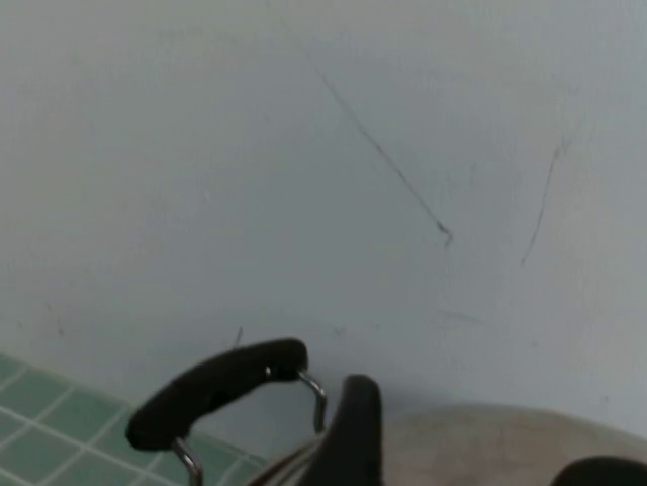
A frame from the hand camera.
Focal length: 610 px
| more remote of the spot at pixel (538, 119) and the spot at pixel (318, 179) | the spot at pixel (318, 179) |
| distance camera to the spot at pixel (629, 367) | 28.1 centimetres |
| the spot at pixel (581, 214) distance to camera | 26.3 centimetres |
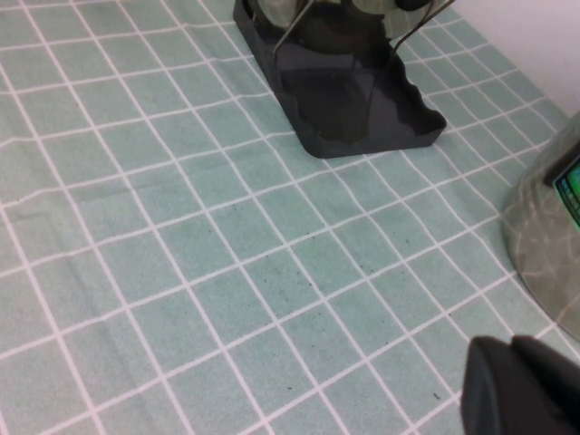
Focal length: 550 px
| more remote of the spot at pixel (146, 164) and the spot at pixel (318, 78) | the spot at pixel (318, 78) |
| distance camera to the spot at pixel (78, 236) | 34.7 centimetres |
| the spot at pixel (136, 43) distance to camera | 46.8 centimetres |
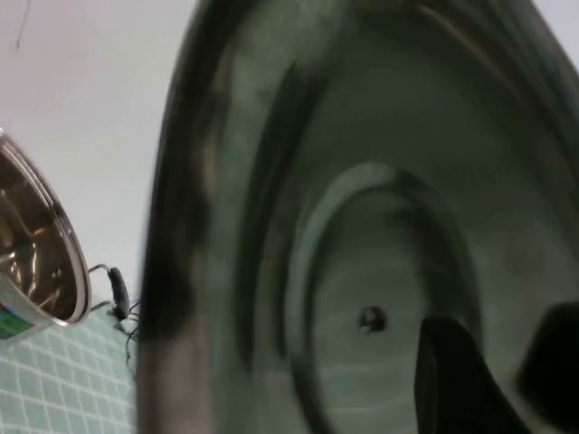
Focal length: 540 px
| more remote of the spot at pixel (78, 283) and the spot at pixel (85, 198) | the spot at pixel (85, 198) |
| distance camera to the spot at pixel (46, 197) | 61.4 centimetres |
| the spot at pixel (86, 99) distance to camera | 61.2 centimetres |
